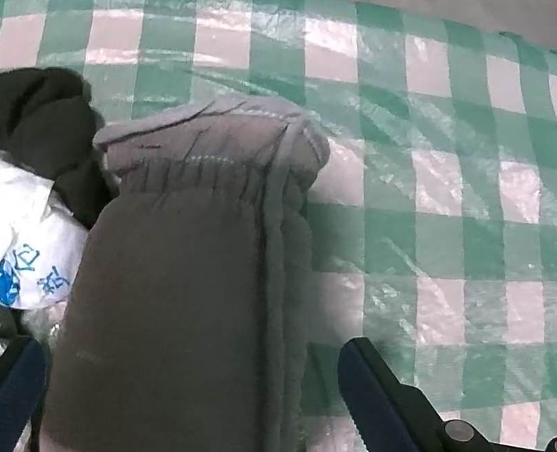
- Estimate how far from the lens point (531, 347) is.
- Somewhere near 207 mm.
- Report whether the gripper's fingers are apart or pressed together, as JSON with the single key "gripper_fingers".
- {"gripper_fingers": "apart"}
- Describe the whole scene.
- A dark grey fabric item with a gathered, stitched end and a lighter trim lies on a green and white checked covering. To its left are a black piece of fabric and something white with blue markings. Dark gripper fingers show at the bottom of the photo.
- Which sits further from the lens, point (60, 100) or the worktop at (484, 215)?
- The worktop at (484, 215) lies farther out.
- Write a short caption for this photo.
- Grey fabric item on a checked tablecloth
